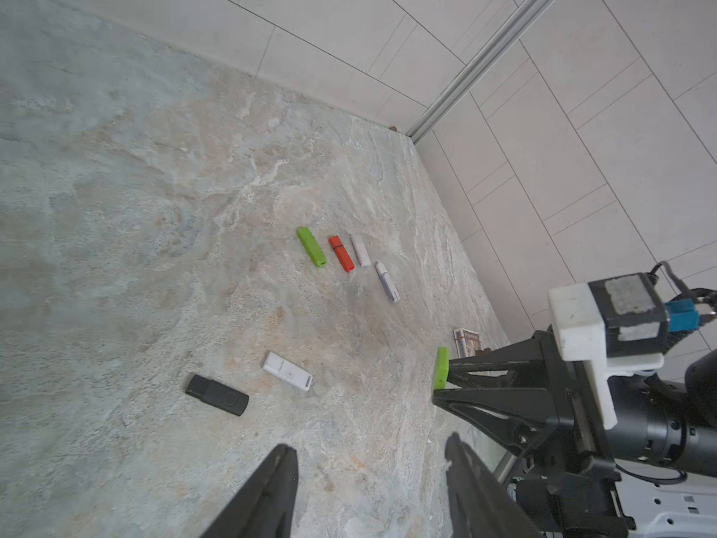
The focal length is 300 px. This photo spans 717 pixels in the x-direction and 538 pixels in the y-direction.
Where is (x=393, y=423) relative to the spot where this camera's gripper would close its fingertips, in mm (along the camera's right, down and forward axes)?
(41, 134, 288)

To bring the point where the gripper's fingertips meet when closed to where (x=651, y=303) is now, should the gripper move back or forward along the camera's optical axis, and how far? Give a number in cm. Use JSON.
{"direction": "forward", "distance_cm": 4.6}

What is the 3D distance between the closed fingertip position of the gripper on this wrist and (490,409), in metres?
0.14

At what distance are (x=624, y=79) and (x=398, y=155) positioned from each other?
450 mm

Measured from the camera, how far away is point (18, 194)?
256 millimetres

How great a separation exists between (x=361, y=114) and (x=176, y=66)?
39.1cm

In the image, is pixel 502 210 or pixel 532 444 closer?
pixel 532 444

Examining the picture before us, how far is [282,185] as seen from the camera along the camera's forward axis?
440 millimetres

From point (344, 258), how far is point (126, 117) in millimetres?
285

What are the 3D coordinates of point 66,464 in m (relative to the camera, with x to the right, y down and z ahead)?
(-0.194, 0.122, 0.204)

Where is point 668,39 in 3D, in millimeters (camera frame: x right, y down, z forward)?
(545, -376, 516)

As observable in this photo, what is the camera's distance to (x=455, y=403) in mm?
219

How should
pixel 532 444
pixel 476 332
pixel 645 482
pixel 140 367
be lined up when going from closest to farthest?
pixel 532 444 → pixel 140 367 → pixel 645 482 → pixel 476 332

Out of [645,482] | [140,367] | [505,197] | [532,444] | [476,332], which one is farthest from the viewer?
[505,197]

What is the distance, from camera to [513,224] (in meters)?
0.72

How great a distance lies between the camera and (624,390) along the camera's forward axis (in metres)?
0.19

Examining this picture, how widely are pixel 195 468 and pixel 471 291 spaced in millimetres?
582

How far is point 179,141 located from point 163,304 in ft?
0.62

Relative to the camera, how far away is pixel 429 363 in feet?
1.55

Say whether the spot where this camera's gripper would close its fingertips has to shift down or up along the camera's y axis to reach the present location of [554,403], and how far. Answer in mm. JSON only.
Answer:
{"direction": "down", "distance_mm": 25}

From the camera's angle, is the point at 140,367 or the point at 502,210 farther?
the point at 502,210

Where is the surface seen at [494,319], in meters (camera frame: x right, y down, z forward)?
(0.321, 0.112, 0.682)

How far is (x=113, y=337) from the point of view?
0.821 ft

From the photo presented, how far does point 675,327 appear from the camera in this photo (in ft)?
0.49

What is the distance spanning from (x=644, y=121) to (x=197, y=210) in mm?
766

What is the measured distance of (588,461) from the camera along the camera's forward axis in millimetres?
167

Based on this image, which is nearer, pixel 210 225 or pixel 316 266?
pixel 210 225
